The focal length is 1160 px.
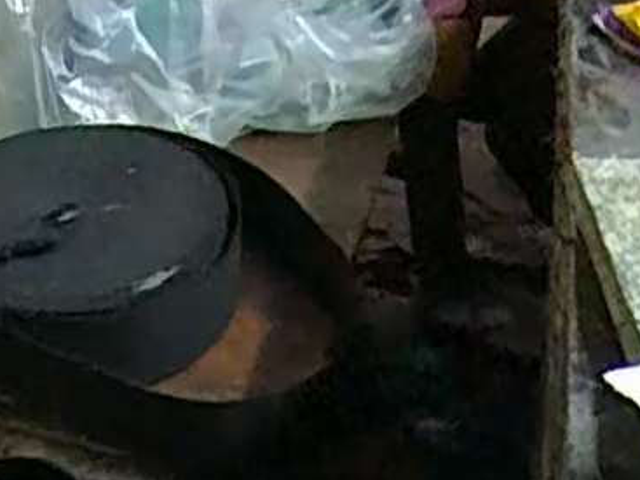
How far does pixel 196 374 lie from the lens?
0.75 meters

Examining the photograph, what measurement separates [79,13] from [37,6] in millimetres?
44

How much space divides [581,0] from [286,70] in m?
0.36

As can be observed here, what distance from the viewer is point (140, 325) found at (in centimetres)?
73.0

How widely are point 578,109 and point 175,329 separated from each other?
0.31 metres

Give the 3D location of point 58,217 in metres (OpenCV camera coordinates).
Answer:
(-0.170, -0.014, 0.745)

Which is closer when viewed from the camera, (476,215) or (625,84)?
(625,84)

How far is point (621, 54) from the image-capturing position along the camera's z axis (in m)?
0.59

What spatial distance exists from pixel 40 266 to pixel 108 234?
0.05 m

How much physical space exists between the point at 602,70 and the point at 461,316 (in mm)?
965

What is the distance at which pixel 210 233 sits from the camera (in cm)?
72.9

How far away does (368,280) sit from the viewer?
1658mm

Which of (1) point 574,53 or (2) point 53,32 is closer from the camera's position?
(1) point 574,53

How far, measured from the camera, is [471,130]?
1.50 metres

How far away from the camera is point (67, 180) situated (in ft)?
2.59

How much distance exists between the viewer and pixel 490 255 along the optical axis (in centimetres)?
162.7

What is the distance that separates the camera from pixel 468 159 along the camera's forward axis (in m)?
1.53

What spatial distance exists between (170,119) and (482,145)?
66.6cm

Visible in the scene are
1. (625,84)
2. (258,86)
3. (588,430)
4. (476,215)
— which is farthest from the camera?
(476,215)

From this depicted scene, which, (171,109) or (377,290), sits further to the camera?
(377,290)

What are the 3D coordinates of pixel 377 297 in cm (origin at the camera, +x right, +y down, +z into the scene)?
(8.0, 8.1, 165.7)

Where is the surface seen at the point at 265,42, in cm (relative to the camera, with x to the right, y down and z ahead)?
(-4.5, -16.4, 95.7)

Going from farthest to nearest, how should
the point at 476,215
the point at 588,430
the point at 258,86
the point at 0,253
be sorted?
1. the point at 476,215
2. the point at 258,86
3. the point at 0,253
4. the point at 588,430
